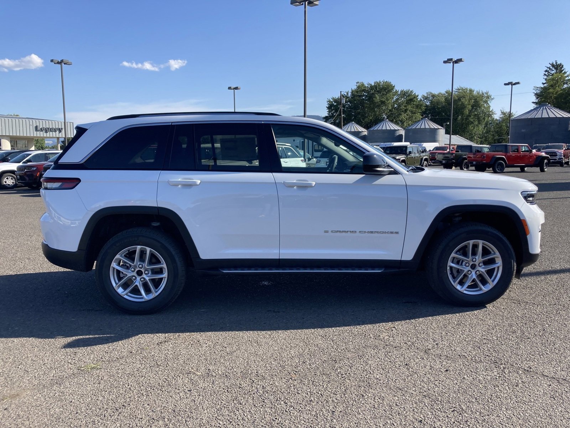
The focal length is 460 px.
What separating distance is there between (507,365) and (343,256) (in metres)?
1.67

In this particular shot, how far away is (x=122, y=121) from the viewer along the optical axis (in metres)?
4.62

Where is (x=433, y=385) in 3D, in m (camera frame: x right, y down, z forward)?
(1.01, 1.17, 3.15)

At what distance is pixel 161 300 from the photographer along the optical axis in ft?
14.8

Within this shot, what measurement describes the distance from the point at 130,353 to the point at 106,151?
6.52ft

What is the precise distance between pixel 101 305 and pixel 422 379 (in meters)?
3.31

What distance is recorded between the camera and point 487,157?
2861 cm

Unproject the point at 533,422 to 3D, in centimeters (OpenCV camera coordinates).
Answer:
(145, 122, 271)

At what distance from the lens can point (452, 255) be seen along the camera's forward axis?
4.53 meters

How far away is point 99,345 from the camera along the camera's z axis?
3.86m

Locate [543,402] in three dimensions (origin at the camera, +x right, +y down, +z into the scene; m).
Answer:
(1.63, 1.19, 2.92)

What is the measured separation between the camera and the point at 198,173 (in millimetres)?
4473

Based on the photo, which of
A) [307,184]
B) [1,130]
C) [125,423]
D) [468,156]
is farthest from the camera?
[1,130]

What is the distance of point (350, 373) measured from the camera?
333cm

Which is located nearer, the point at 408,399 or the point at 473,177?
the point at 408,399

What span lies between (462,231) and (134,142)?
3.32m

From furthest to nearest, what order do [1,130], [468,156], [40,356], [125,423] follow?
[1,130], [468,156], [40,356], [125,423]

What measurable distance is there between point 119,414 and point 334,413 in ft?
4.34

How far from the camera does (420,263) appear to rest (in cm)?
467

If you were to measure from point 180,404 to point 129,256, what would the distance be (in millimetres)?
1995

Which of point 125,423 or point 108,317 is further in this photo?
point 108,317

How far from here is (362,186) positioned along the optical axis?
4418 mm

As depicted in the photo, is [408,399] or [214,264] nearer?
[408,399]
